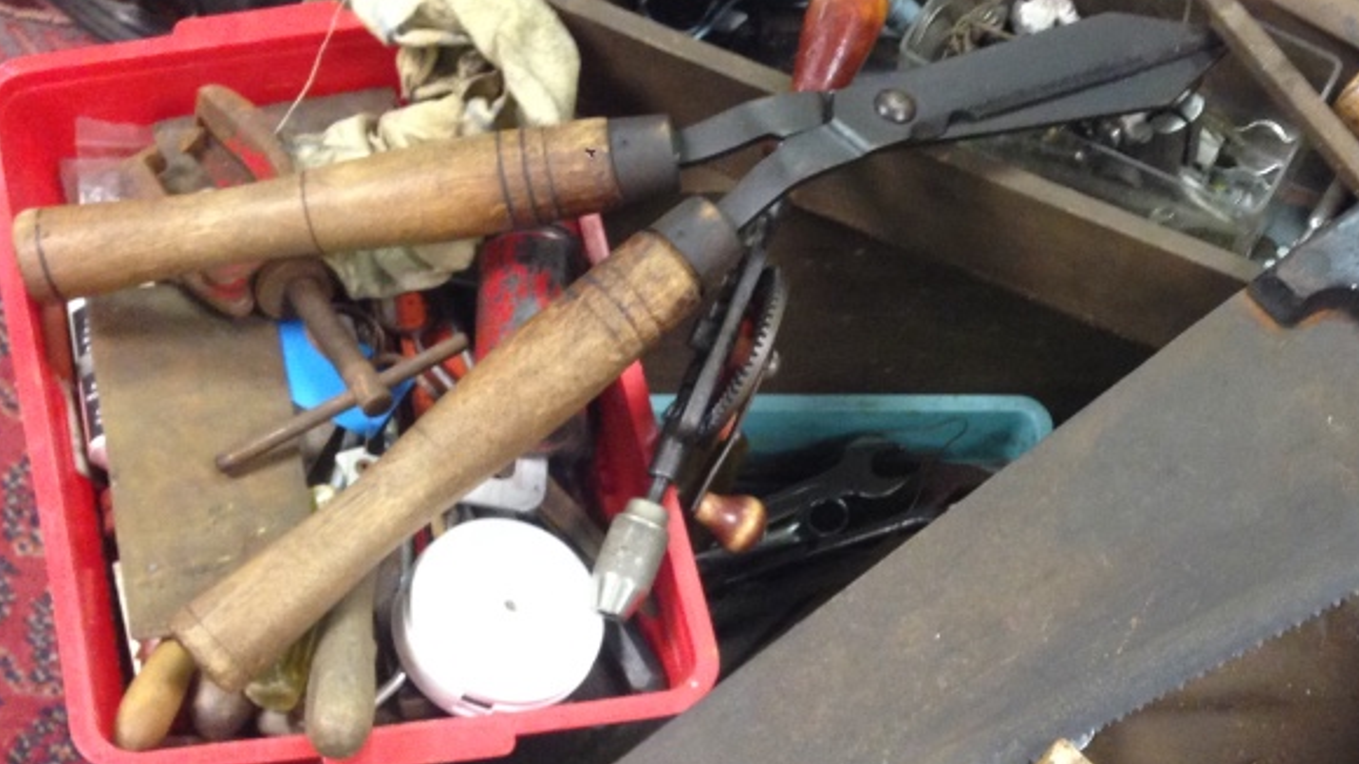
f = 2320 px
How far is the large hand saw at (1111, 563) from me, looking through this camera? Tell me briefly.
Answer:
The large hand saw at (1111, 563) lies at roughly 1059 mm from the camera.
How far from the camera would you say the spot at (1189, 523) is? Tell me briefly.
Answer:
The distance between the lens and the spot at (1189, 523) is 1061 mm.
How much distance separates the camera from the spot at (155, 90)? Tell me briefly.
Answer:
The spot at (155, 90) appears at a camera distance of 1145 mm.
